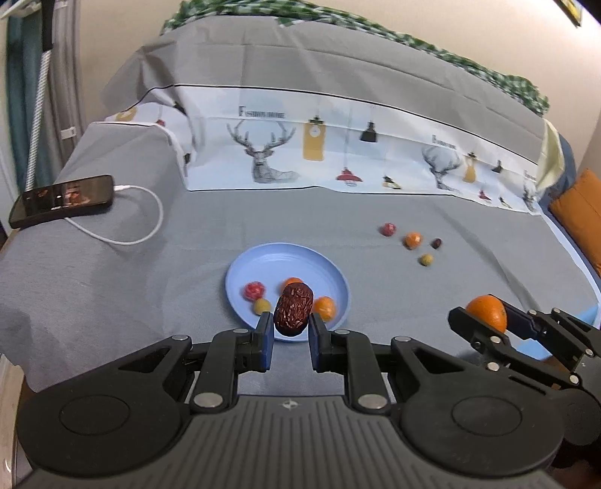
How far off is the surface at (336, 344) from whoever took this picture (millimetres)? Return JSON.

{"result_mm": 101}

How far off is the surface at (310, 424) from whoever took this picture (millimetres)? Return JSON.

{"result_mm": 53}

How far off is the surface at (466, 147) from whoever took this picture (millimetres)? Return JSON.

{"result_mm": 814}

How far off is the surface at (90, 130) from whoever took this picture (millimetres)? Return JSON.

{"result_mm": 427}

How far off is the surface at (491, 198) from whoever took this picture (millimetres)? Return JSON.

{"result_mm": 906}

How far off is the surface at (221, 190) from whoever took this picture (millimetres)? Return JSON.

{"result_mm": 640}

